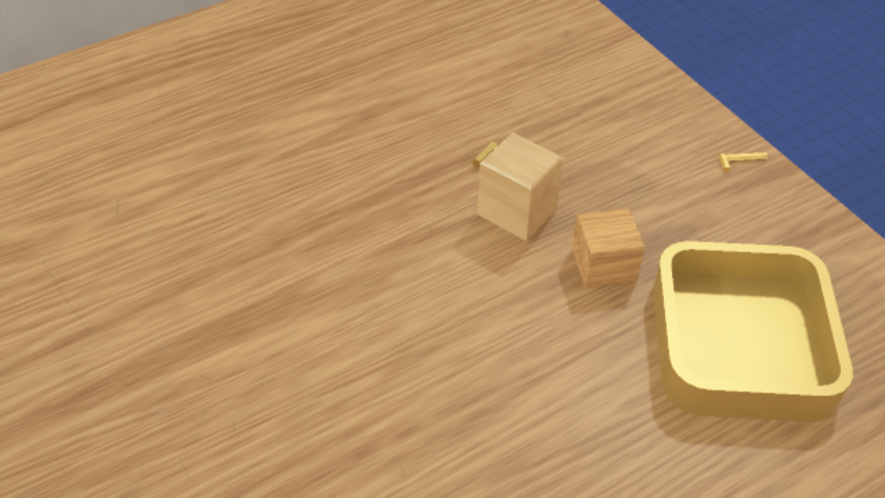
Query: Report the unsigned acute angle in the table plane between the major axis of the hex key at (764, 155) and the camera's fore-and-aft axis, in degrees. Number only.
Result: 85
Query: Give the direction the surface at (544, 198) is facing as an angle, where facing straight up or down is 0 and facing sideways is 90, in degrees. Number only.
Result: 90
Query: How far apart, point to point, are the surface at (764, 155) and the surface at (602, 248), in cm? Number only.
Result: 18.2
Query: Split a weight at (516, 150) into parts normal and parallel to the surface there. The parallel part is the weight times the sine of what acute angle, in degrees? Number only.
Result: 0
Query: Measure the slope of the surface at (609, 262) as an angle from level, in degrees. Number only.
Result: 90
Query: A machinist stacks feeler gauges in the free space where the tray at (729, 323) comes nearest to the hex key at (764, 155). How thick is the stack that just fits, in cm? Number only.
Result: 9.6
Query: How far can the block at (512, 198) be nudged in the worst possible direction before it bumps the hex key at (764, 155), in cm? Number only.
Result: 13.0
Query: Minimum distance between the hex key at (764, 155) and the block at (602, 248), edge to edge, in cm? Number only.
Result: 10.7
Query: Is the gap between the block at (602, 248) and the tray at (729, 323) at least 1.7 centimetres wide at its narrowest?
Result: no
